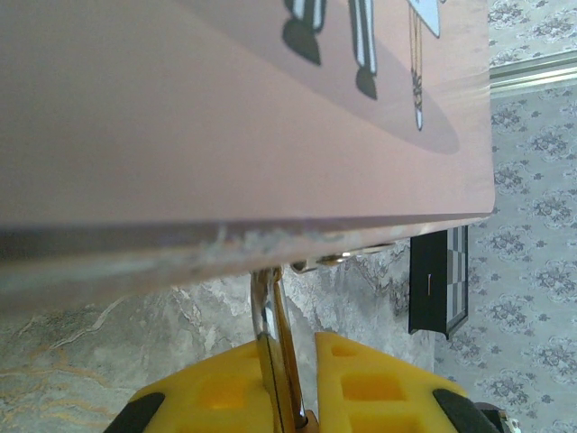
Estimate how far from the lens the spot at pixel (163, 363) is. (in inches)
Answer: 4.9
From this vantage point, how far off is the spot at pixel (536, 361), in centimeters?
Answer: 53.2
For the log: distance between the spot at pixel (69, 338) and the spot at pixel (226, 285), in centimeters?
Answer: 6.4
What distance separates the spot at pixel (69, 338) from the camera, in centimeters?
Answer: 9.8
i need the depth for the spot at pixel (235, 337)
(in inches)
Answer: 6.2
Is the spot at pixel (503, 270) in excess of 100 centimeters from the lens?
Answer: nope
